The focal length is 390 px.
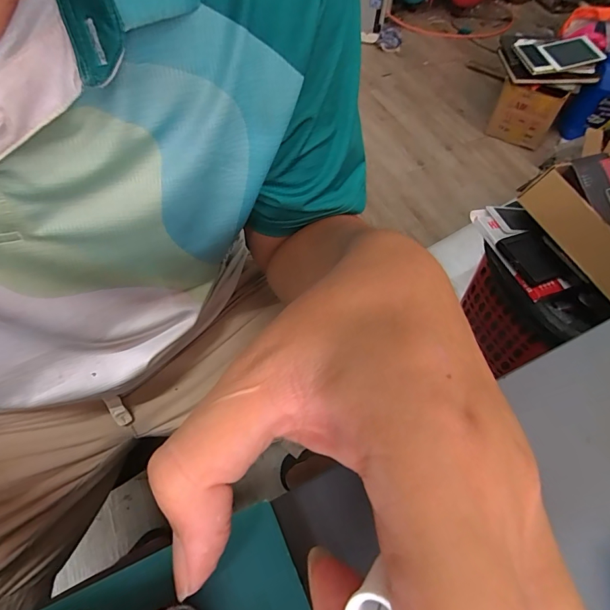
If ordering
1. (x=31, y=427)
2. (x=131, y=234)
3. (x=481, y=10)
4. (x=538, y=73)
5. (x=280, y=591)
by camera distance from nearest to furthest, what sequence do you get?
(x=280, y=591)
(x=131, y=234)
(x=31, y=427)
(x=538, y=73)
(x=481, y=10)

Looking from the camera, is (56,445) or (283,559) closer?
(283,559)

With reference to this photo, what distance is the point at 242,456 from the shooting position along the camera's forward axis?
0.11 meters

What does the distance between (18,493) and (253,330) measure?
0.25m

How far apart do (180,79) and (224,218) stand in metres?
0.10

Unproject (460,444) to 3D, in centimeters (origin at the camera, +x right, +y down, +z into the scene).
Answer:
(3.4, 3.0, 8.4)

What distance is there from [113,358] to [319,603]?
1.000 feet

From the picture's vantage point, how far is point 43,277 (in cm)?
26.0

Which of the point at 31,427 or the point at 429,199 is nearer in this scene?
the point at 31,427

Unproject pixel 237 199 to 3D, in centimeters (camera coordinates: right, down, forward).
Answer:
(-4.8, -7.5, 27.7)

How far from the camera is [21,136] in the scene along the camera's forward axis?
17.5cm

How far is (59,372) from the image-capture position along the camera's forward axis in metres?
0.32

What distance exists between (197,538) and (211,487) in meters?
0.01

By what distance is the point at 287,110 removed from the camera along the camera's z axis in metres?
0.24

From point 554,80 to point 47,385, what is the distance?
5.698ft

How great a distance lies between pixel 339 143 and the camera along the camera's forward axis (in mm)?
292

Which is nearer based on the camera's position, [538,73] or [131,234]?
[131,234]

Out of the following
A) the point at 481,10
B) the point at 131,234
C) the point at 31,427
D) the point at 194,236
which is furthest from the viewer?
the point at 481,10

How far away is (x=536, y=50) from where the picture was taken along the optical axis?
1383mm

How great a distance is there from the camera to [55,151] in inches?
8.16

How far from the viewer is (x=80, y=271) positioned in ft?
0.88

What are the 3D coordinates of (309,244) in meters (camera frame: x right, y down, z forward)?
(0.004, -0.044, 0.282)

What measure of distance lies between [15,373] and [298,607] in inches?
11.45
